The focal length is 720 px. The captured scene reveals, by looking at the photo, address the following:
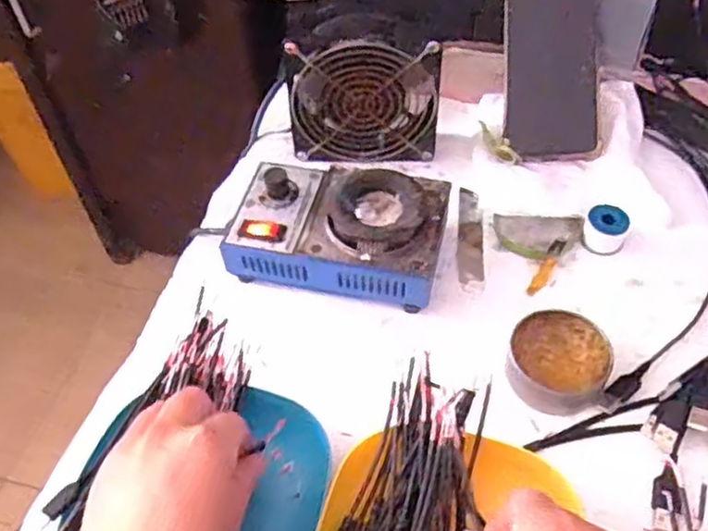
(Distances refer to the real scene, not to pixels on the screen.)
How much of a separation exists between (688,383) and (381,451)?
0.200 meters

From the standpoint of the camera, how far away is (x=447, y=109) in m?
0.632

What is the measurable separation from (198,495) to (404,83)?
354mm

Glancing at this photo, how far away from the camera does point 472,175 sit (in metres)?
0.586

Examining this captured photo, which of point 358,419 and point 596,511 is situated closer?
point 596,511

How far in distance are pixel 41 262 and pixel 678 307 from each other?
3.271 feet

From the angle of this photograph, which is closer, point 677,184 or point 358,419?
point 358,419

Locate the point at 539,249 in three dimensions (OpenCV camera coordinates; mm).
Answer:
(139, -12, 539)

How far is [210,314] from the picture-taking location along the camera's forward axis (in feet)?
1.495

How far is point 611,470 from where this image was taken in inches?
16.81

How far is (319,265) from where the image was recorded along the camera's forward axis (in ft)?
1.626

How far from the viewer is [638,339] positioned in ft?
1.585

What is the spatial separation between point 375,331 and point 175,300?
0.151 m

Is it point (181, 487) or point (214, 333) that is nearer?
point (181, 487)

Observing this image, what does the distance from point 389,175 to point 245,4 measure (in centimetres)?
38.5

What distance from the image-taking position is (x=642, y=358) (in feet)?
1.541

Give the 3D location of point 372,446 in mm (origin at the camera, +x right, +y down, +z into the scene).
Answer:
(11, 104, 413)

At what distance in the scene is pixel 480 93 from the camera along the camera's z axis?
64.4 cm

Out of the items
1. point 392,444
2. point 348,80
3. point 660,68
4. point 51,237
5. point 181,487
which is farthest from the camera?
point 51,237

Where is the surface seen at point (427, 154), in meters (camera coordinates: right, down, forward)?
(0.061, -0.093, 0.602)

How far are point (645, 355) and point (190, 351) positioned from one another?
294 mm

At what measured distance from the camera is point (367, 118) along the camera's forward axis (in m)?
0.575

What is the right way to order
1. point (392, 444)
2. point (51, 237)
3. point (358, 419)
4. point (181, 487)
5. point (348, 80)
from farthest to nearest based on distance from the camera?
1. point (51, 237)
2. point (348, 80)
3. point (358, 419)
4. point (392, 444)
5. point (181, 487)
